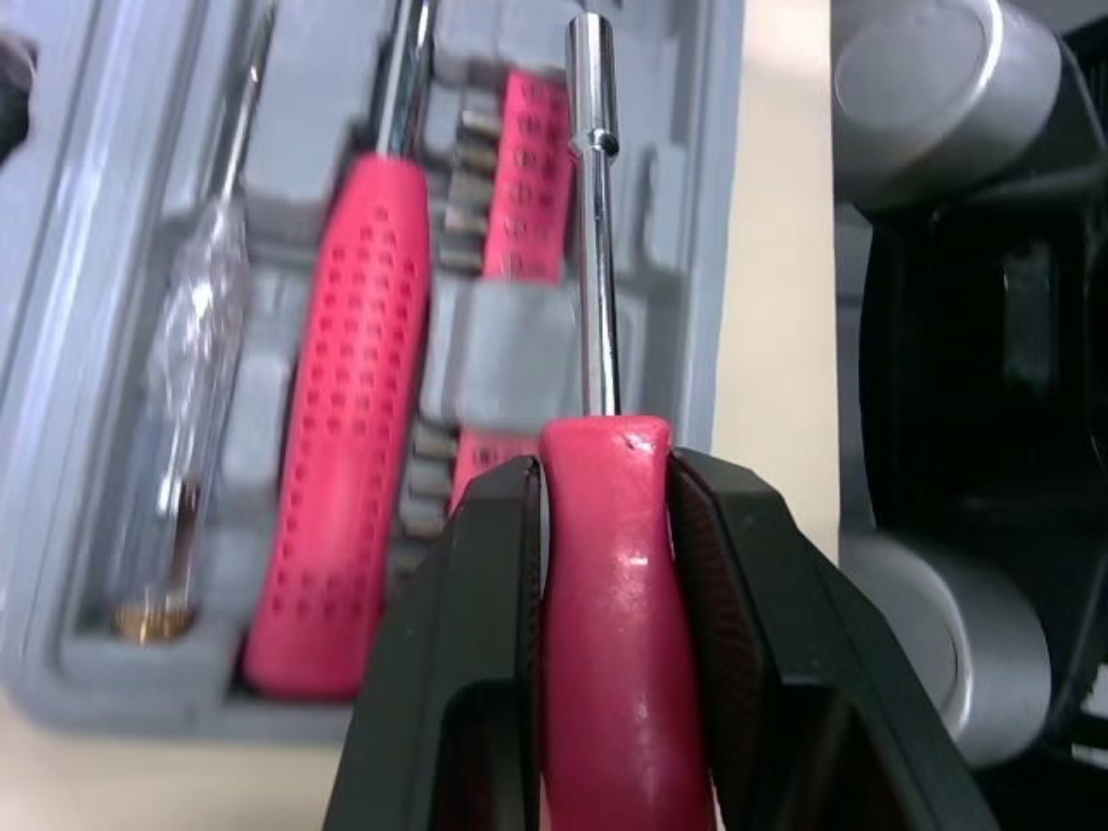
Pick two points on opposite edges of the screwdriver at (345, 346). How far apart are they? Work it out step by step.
True span ~ 2.2 cm
Edges: (304, 339), (418, 360)
Apparent span = sqrt((418 - 304)**2 + (360 - 339)**2) = 116 px
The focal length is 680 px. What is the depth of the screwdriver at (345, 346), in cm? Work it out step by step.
Depth = focal length * true span / apparent span = 680 * 2.2 / 116 = 12.9 cm
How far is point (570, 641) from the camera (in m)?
0.08
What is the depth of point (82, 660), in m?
0.11
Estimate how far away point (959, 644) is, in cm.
24.2
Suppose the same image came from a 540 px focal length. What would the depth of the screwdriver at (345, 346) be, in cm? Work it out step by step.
Depth = focal length * true span / apparent span = 540 * 2.2 / 116 = 10.2 cm
